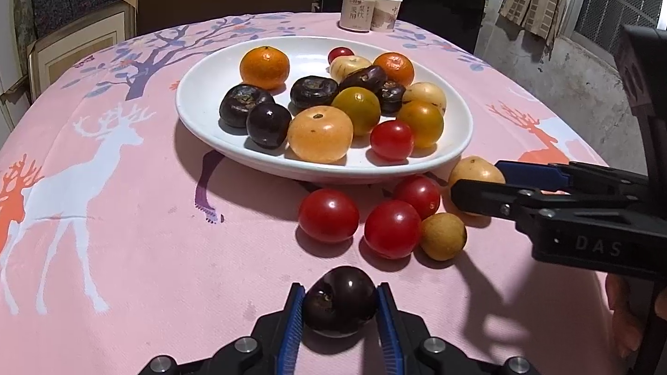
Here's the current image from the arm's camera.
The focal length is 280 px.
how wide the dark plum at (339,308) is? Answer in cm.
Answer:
Approximately 3.1 centimeters.
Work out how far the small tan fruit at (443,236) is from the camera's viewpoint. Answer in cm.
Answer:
Approximately 14.5 centimeters.
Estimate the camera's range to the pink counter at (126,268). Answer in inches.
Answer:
Approximately 4.8 inches.
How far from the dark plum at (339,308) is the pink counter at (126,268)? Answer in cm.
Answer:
Approximately 11.8 centimeters.
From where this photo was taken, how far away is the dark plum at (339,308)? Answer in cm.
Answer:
Approximately 10.6 centimeters.
